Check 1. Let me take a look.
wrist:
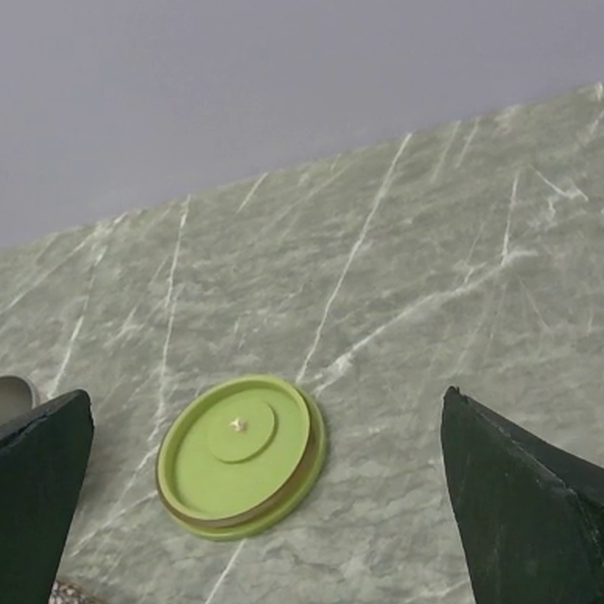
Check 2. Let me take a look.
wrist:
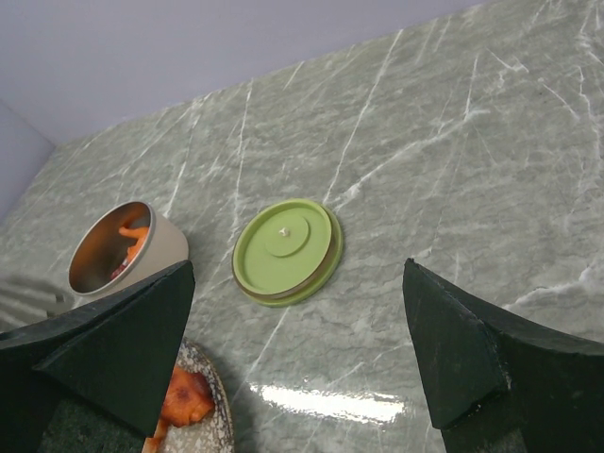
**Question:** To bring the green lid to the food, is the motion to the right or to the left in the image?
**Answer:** Left.

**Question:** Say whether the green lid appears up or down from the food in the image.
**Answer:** Up.

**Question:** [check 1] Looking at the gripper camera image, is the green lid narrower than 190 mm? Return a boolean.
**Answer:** True

